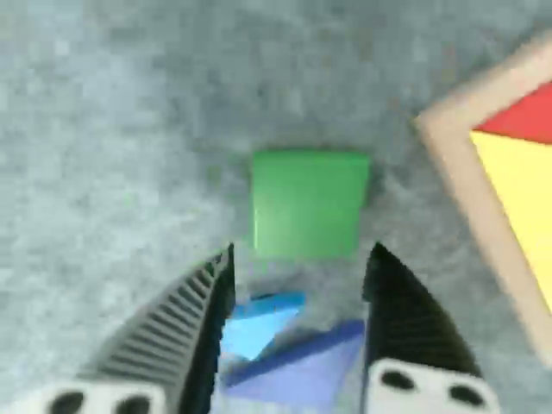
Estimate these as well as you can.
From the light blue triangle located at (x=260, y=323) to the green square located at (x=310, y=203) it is 51 mm.
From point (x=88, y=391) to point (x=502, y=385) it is 169 mm.
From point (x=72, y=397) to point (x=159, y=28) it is 93 mm.
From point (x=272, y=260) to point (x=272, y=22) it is 76 mm.
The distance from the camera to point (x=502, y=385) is 168 mm.
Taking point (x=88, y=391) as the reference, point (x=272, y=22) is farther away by 35 mm.
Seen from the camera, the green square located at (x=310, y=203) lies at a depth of 124 mm.
